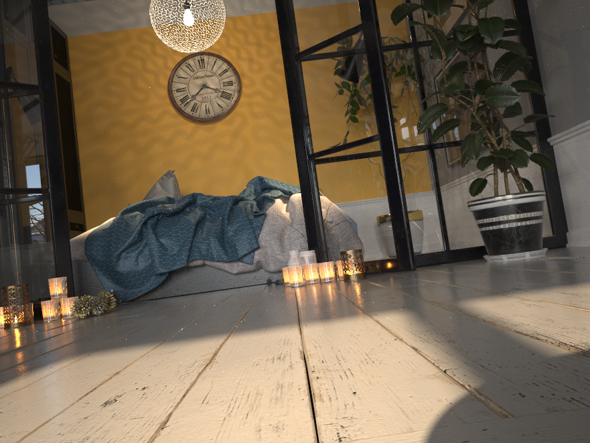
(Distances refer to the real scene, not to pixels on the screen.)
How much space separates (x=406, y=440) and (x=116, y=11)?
20.5ft

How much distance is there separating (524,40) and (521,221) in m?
1.19

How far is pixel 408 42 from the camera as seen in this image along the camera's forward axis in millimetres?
3245

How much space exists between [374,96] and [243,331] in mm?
1755

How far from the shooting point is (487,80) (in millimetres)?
2639

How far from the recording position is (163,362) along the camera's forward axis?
1.06m

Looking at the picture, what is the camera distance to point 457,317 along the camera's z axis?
112 cm

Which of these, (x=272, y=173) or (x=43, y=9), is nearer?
(x=43, y=9)

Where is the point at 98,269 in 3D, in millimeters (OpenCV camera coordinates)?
(-1183, 284, 3597)

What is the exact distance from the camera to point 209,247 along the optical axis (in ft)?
11.6

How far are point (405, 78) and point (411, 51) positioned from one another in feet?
0.52

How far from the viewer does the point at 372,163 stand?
9.42 ft

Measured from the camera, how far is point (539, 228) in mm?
2690

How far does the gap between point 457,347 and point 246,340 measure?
51 cm

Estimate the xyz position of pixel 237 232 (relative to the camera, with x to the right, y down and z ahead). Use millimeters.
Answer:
(-342, 67, 3538)

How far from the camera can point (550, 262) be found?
7.28ft

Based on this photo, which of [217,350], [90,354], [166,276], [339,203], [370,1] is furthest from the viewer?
[166,276]

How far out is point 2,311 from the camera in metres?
2.74

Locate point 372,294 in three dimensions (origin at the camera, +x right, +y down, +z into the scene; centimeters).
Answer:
(24, 23, 188)

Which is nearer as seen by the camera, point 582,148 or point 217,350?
point 217,350

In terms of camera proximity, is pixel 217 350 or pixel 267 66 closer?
pixel 217 350

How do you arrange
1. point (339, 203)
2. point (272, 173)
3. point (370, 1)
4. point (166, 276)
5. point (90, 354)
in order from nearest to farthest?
point (90, 354)
point (370, 1)
point (339, 203)
point (166, 276)
point (272, 173)

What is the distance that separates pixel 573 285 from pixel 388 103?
159cm
